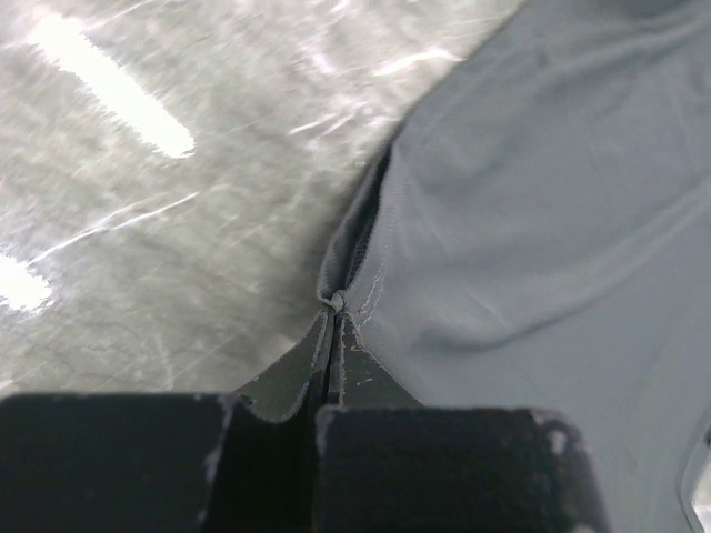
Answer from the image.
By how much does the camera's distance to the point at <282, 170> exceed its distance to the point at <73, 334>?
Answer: 2.9 cm.
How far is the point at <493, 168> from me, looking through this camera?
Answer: 25.8 cm.
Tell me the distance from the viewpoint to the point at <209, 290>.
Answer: 19.1 cm.
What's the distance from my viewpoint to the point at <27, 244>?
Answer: 15.7 cm.
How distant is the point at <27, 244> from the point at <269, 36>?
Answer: 12.6 cm.
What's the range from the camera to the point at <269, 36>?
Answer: 18.5 cm.
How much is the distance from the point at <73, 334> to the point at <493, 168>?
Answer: 22.9 cm.
